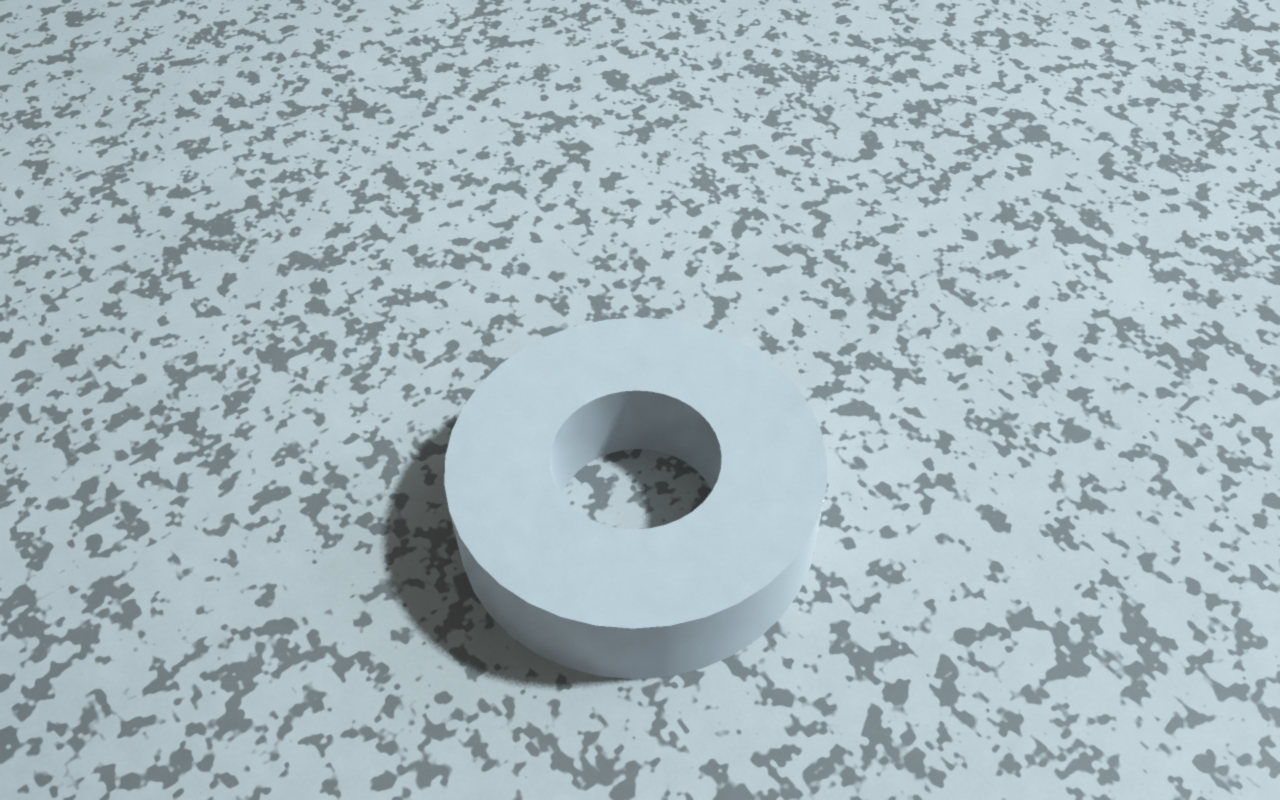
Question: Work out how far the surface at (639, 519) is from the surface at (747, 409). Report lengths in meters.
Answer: around 0.031 m

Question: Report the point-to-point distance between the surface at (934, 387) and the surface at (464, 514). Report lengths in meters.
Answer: around 0.106 m

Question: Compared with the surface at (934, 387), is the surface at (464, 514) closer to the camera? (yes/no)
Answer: yes

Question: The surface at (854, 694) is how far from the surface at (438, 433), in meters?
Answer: around 0.100 m

